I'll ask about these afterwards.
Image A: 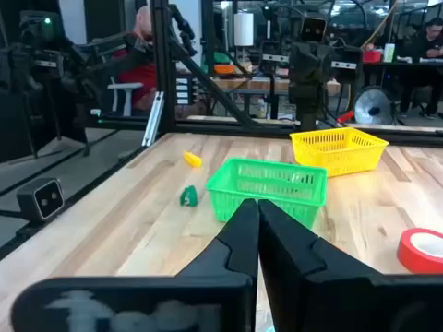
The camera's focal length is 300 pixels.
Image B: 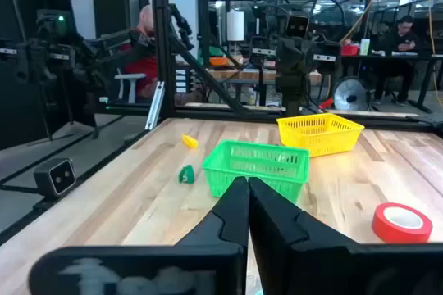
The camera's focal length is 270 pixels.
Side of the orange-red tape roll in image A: right.
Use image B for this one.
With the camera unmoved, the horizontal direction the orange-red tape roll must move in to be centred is left.
